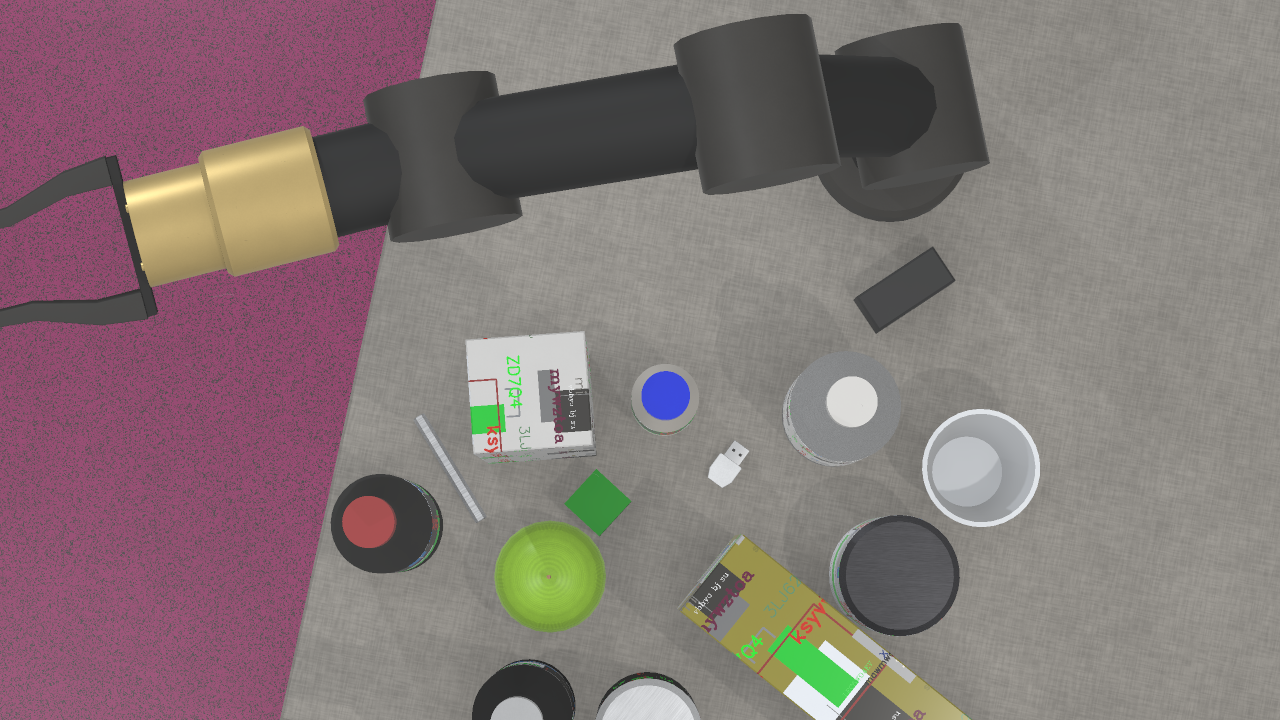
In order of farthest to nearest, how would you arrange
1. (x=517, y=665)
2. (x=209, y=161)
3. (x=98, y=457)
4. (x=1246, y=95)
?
1. (x=98, y=457)
2. (x=1246, y=95)
3. (x=517, y=665)
4. (x=209, y=161)

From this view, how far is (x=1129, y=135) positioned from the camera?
2.171 m

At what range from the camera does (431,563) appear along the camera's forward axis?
2.154 m

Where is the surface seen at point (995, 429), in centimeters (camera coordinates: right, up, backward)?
(22.4, -4.4, -210.8)

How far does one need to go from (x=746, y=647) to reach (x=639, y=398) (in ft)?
0.587

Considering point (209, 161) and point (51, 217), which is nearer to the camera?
point (209, 161)

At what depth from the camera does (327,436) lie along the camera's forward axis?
2814 millimetres

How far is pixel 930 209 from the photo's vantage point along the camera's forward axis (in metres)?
2.151

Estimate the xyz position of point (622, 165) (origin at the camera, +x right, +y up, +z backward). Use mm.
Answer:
(-10, 108, -1854)

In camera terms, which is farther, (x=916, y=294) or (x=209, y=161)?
(x=916, y=294)

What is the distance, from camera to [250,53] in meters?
2.833

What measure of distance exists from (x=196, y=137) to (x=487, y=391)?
0.950 meters

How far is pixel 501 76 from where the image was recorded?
7.127 feet

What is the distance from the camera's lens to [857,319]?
2.164 metres

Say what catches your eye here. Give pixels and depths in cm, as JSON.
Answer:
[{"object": "bottle", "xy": [841, 409], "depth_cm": 197.4}, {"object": "cup", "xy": [981, 468], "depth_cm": 215.4}]

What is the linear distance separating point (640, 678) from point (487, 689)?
100 mm

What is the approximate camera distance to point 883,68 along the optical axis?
191.5 centimetres

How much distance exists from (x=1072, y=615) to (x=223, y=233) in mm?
626
